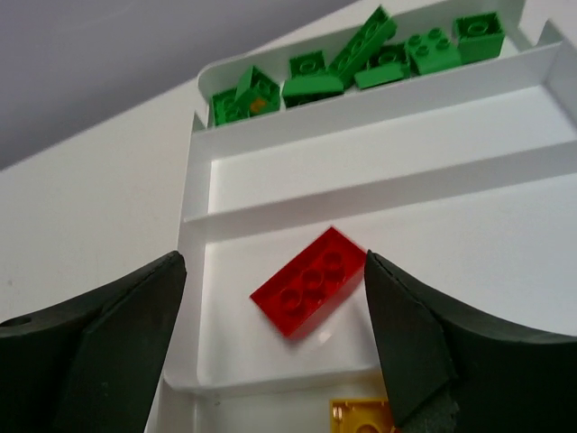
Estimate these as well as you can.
Edge to edge, the red lego spans 3.6 centimeters.
The distance of the red lego seen at <319, 279> from the white tray seen at <444, 170> is about 9.7 centimeters.
Taking its longest dimension, the red lego measures about 6.2 centimeters.
Measured from the camera, the red lego is 19.1 centimeters away.
